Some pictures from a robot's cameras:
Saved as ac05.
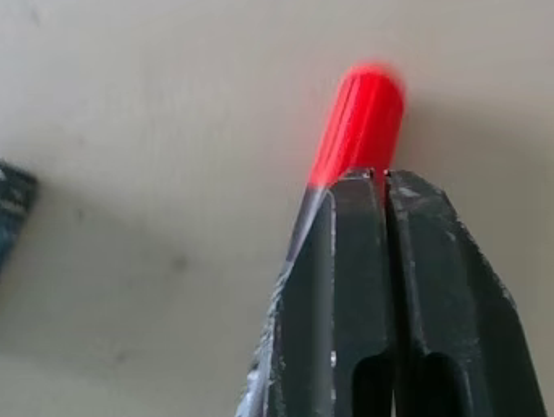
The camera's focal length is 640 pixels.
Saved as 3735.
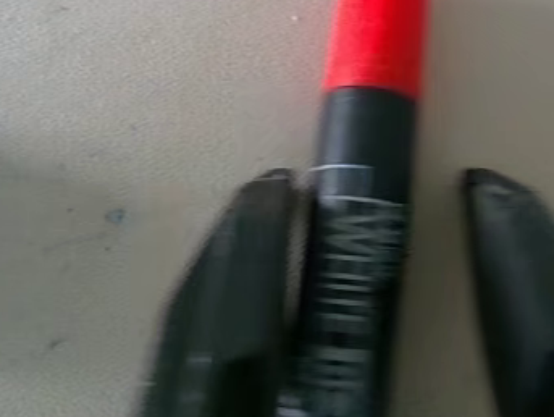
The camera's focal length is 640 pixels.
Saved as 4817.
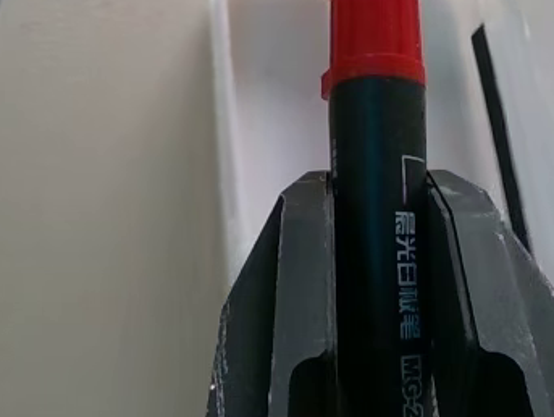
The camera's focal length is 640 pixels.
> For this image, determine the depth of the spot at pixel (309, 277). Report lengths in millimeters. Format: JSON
{"estimate_mm": 93}
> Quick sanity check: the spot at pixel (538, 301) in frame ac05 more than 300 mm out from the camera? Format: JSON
{"estimate": false}
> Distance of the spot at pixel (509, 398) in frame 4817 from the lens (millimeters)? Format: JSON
{"estimate_mm": 79}
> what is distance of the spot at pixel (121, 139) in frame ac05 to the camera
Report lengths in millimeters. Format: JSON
{"estimate_mm": 171}
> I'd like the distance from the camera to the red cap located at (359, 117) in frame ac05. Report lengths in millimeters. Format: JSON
{"estimate_mm": 142}
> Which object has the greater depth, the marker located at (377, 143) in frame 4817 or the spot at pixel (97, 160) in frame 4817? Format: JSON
{"estimate": "spot at pixel (97, 160) in frame 4817"}
